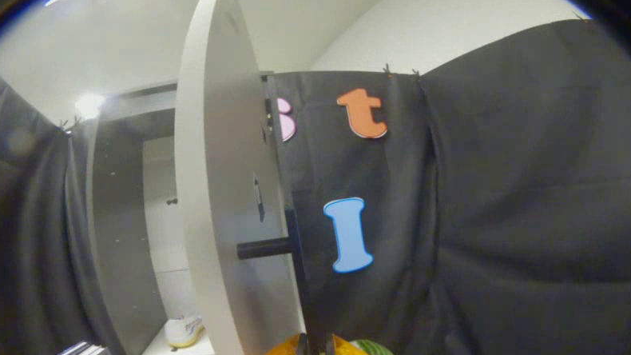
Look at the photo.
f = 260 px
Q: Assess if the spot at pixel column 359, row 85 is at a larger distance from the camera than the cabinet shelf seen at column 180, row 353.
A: yes
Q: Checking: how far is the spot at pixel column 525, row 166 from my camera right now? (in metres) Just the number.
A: 0.681
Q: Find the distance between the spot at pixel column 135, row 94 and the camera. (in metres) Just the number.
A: 0.448
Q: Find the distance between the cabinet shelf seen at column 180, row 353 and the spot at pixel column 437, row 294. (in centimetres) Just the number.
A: 105.4
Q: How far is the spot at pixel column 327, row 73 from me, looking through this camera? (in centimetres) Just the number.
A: 114.9
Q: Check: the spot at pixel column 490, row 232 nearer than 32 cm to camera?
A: no
